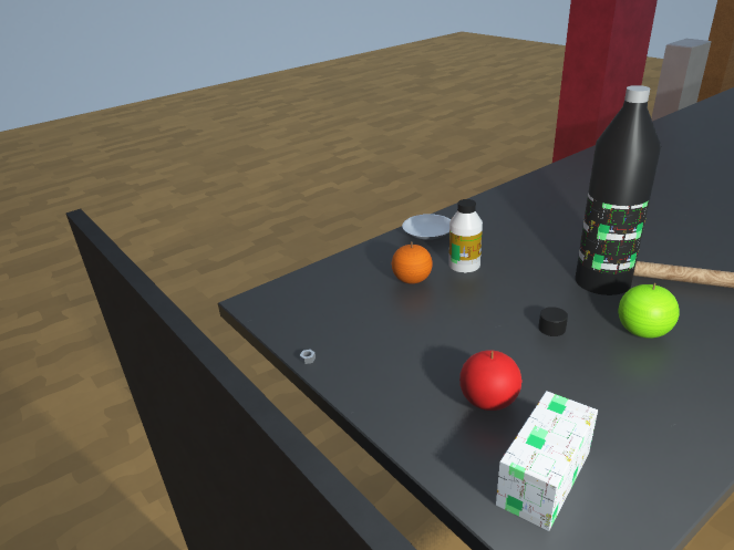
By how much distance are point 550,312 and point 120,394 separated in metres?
1.400

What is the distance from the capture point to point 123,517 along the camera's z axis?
140.7cm

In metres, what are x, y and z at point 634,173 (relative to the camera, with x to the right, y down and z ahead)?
(0.378, -0.143, 0.844)

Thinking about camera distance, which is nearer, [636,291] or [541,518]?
[541,518]

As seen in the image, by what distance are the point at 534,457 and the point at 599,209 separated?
0.450m

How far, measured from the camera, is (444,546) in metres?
1.291

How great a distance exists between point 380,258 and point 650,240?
0.497 meters

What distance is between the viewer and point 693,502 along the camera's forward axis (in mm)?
612

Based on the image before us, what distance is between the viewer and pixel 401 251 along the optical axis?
990 millimetres

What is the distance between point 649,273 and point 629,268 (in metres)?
0.067

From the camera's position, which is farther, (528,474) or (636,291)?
(636,291)

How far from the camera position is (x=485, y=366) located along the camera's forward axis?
28.12 inches

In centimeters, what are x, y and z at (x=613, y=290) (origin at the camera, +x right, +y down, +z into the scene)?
(39.2, 2.5, 94.5)

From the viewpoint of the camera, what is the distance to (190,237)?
2.674 metres

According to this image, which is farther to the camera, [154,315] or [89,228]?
[89,228]

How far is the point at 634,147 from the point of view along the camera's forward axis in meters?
0.830

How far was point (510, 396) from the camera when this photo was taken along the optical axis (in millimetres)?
712
